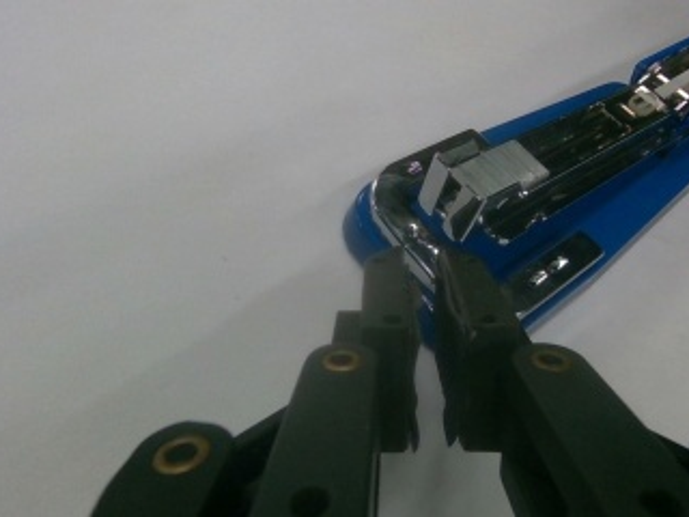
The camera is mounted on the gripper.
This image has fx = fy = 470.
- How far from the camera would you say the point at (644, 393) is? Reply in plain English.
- The range from the camera to the point at (644, 393) is 4.5 in.
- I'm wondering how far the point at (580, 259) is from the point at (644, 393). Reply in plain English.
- A string stretched from the point at (644, 393) to the point at (580, 259) would measure 1.5 in.
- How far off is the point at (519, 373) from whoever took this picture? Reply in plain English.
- The distance between the lens and the point at (519, 373) is 2.5 in.
